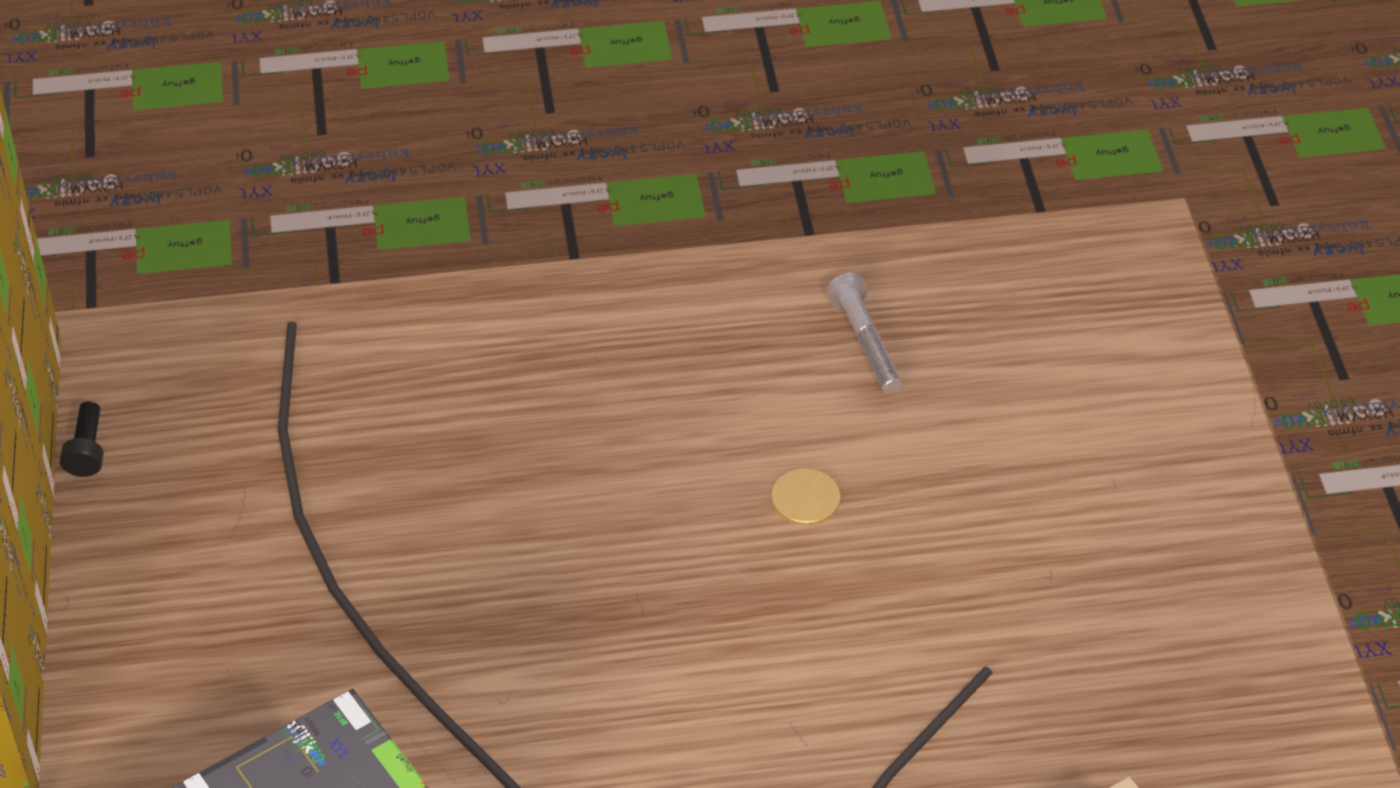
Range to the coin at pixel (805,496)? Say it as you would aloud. forty inches
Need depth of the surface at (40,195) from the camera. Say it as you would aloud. eighty-six inches
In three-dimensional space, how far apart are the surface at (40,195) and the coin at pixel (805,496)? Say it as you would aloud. fifty-two inches
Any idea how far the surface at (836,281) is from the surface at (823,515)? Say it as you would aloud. four inches
